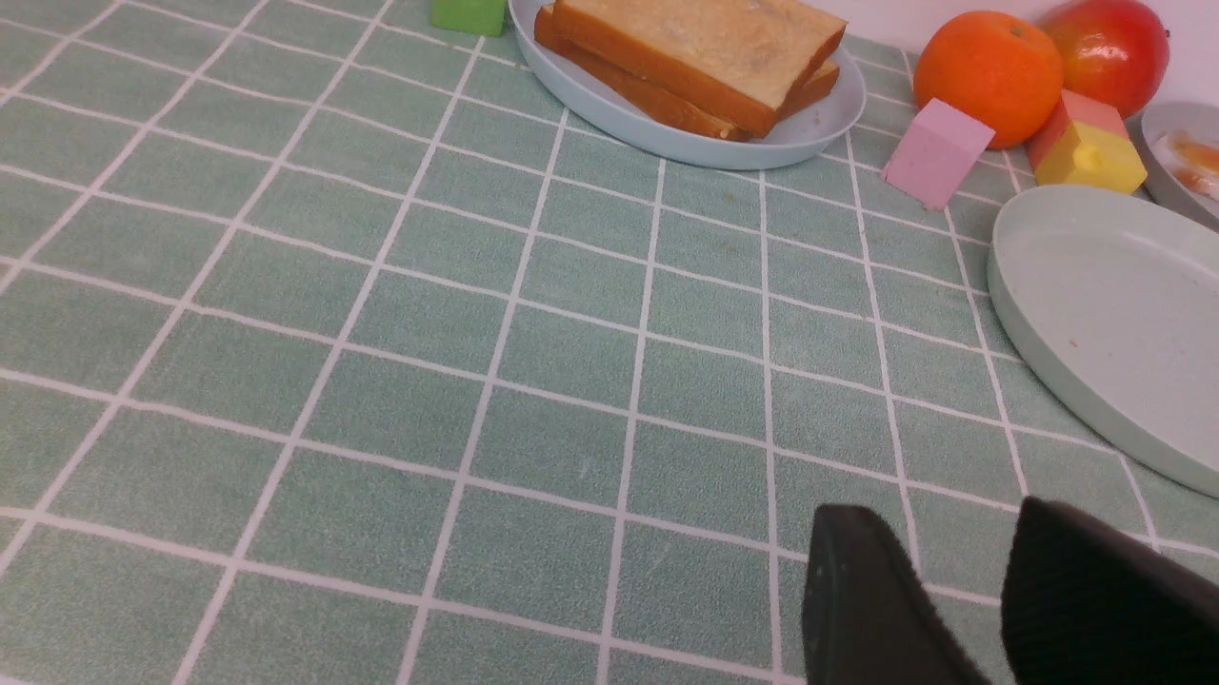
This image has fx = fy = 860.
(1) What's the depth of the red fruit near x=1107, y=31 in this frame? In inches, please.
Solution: 18.2 inches.
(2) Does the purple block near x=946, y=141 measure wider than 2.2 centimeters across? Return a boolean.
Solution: True
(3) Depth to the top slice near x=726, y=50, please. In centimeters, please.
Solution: 39.1 centimeters.
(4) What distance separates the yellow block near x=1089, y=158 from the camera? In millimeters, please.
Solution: 425 millimeters.
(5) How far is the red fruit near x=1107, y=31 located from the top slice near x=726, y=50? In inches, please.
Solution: 9.0 inches.
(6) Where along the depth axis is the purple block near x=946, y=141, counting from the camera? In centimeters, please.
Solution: 38.8 centimeters.
